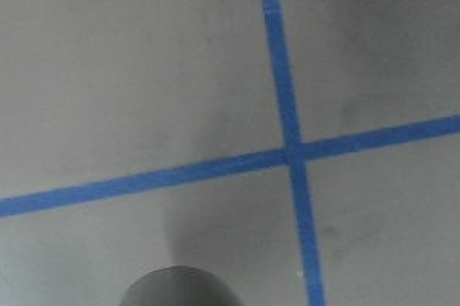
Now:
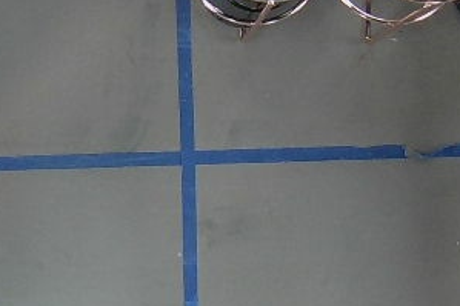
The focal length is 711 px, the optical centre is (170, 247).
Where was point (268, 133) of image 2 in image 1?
[391, 107]
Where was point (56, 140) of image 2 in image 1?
[128, 157]
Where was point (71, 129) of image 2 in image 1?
[146, 141]
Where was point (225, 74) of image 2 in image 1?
[329, 41]
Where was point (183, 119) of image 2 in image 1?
[284, 106]
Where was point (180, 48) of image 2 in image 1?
[269, 16]
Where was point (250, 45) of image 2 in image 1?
out of view
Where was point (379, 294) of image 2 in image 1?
out of view
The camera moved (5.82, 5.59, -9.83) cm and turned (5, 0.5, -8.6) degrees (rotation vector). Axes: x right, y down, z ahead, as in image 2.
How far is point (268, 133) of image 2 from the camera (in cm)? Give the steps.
In image 1: (391, 107)
Lens distortion: small
Corrected for the turn = (391, 107) rotated by (-5, -0.5, 8.6) degrees = (395, 204)
Parallax in x = 395 - 268 = 127 px
Pixels from centre = 395 - 170 = 225 px
Depth = (focal length * move right - pixels from centre * move ahead) / parallax = (711 * 5.82 - 225 * (-9.83)) / 127 = (4138.02 - (-2211.75)) / 127 = 6349.77 / 127 = 50.0 cm
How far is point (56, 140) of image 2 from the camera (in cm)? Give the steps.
In image 1: (128, 157)
Lens distortion: small
Corrected for the turn = (128, 157) rotated by (-5, -0.5, 8.6) degrees = (131, 214)
Parallax in x = 131 - 56 = 75 px
Pixels from centre = 131 - 170 = -39 px
Depth = (focal length * move right - pixels from centre * move ahead) / parallax = (711 * 5.82 - (-39) * (-9.83)) / 75 = (4138.02 - 383.37) / 75 = 3754.65 / 75 = 50.1 cm
